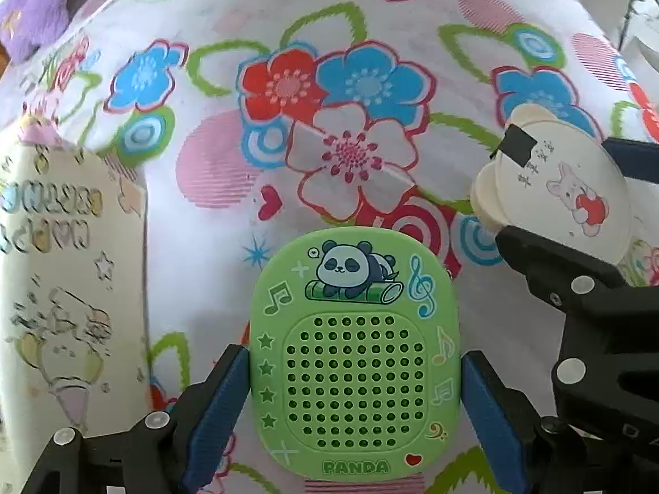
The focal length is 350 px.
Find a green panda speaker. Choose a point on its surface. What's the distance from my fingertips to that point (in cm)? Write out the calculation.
Where the fingertips would meet: pixel (351, 351), depth ≈ 13.1 cm
Green panda speaker: pixel (353, 353), depth ≈ 11.2 cm
Forward = object depth - fingertip depth = 11.2 - 13.1 = -1.9 cm
Right of the fingertips ≈ 0.1 cm
Down from the fingertips ≈ -0.4 cm
Total distance = √(forward² + right² + down²) = √((-1.9)² + 0.1² + (-0.4)²) = 1.9 cm
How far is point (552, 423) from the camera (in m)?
0.070
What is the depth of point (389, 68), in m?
0.189
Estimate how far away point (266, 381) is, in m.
0.111
